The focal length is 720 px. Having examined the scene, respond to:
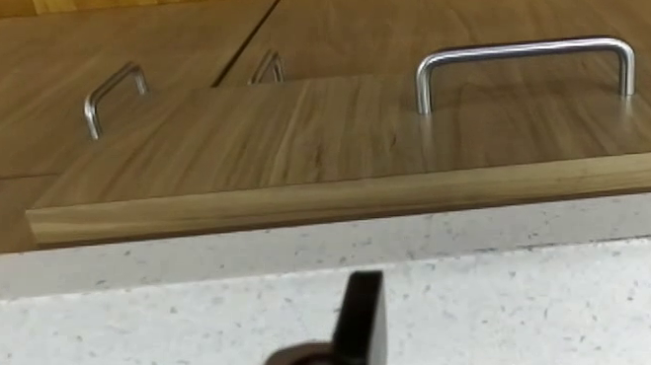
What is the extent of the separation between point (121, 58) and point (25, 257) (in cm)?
47.0

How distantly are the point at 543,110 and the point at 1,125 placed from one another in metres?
0.422

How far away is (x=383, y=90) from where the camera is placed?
1.308 feet

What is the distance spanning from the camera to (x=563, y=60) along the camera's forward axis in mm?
404

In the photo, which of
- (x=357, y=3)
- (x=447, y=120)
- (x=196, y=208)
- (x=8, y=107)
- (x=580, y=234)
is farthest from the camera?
(x=357, y=3)

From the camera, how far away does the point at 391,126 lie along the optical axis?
34.6 cm

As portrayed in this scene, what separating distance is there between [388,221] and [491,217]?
0.040m

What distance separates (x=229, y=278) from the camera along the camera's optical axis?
26.5 centimetres

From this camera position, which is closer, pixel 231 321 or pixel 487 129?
pixel 231 321

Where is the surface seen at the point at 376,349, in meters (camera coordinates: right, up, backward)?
(0.009, -0.030, -0.130)

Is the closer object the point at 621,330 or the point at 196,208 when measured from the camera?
the point at 621,330

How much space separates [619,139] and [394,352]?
0.430 ft

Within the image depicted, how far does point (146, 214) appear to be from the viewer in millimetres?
309

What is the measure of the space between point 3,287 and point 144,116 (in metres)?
0.146

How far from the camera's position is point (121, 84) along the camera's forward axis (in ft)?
1.940

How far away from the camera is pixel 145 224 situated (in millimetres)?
311

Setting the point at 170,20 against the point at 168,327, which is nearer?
the point at 168,327

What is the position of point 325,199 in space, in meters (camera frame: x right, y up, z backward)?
(0.001, -0.007, -0.298)

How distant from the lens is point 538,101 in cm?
35.0

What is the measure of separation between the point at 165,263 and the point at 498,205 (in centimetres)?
13.3

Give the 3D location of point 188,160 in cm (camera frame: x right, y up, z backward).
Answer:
(-6.0, 1.0, -34.1)

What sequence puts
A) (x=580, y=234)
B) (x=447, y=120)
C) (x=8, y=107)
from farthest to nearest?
1. (x=8, y=107)
2. (x=447, y=120)
3. (x=580, y=234)

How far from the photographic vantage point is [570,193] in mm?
287
